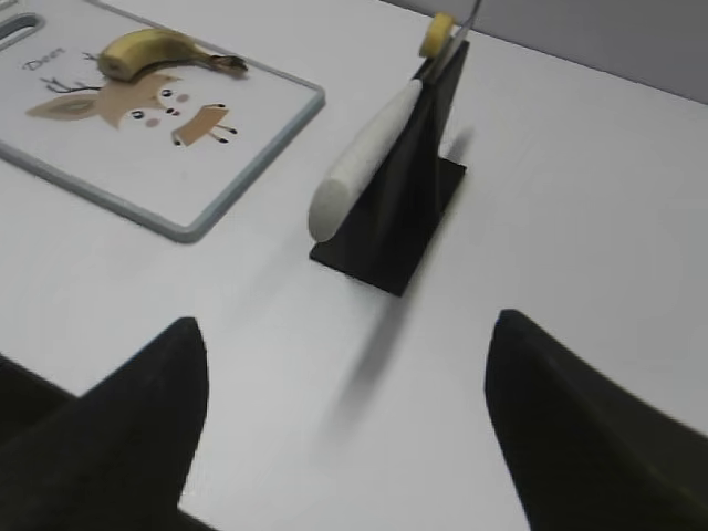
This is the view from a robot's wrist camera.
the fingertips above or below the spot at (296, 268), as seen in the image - Below.
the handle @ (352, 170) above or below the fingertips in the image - Above.
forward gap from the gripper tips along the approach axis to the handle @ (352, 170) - 15.7cm.
